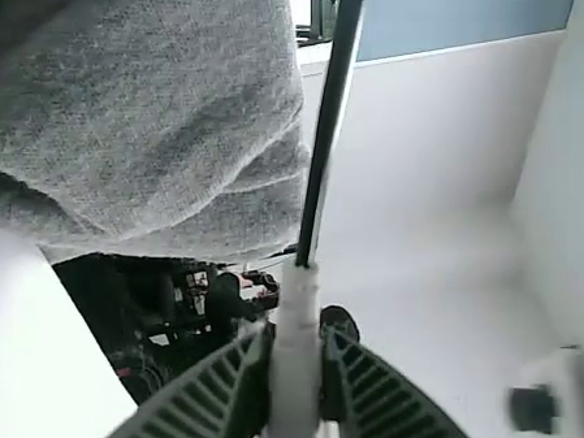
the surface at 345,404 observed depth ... 100 millimeters
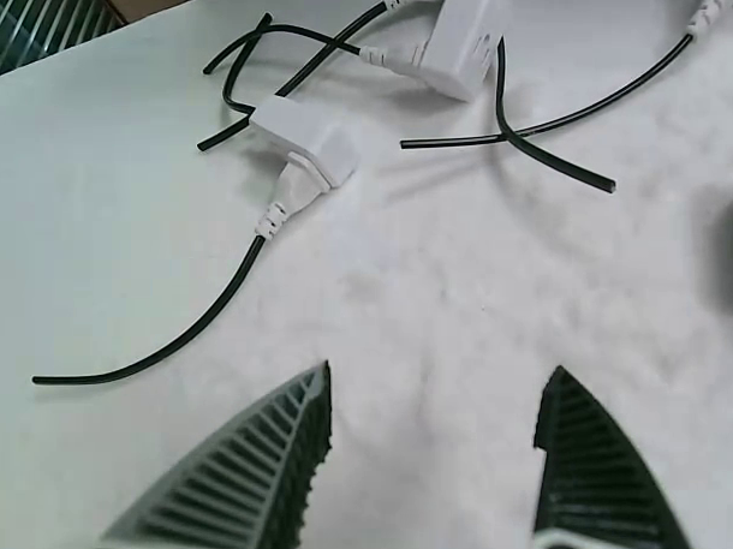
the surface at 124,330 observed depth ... 231 millimeters
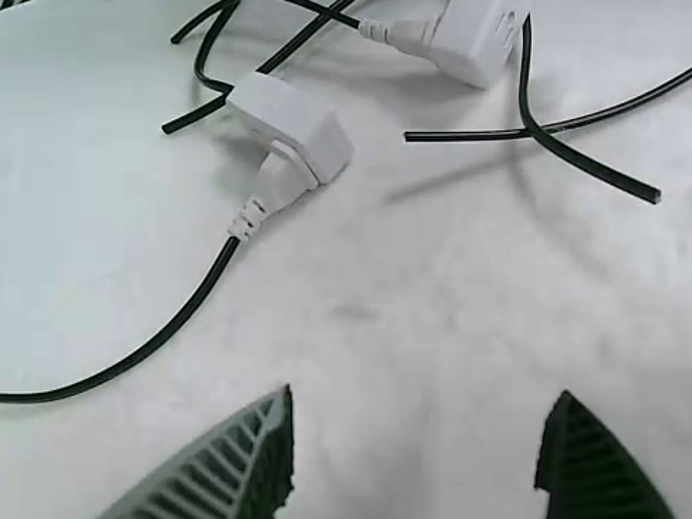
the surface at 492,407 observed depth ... 172 millimeters
